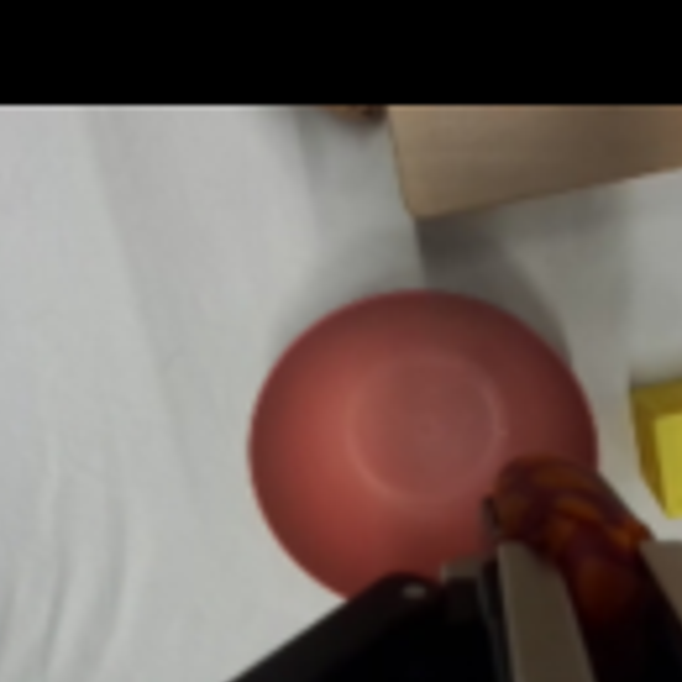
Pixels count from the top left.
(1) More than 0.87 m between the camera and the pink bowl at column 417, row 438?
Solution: no
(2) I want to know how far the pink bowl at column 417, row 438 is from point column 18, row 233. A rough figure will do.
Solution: around 25 cm
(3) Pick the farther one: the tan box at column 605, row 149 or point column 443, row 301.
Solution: point column 443, row 301
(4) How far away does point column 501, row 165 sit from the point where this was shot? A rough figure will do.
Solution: around 23 cm
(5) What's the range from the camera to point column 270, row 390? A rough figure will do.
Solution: around 31 cm
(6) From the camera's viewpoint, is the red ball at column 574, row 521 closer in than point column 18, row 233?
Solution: yes
